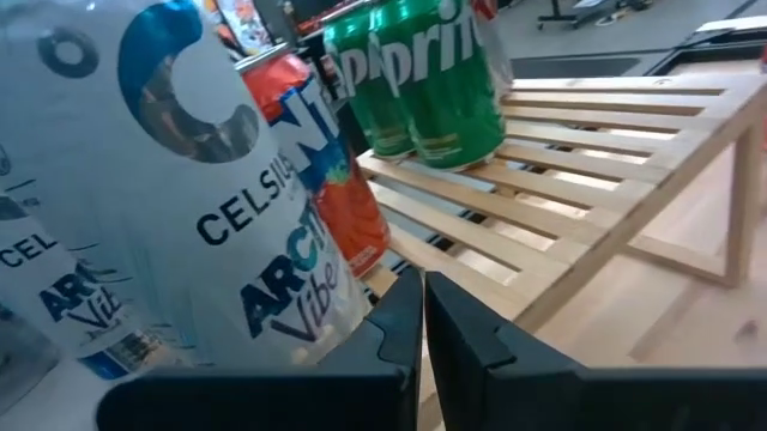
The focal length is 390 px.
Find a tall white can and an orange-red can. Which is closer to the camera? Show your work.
Tall white can: at (152, 178), depth ≈ 7.5 cm
Orange-red can: at (281, 82), depth ≈ 16.4 cm
Depths: 7.5 < 16.4
Answer: tall white can
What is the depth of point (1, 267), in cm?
13.8
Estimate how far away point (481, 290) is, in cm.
17.7
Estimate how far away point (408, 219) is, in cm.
25.7
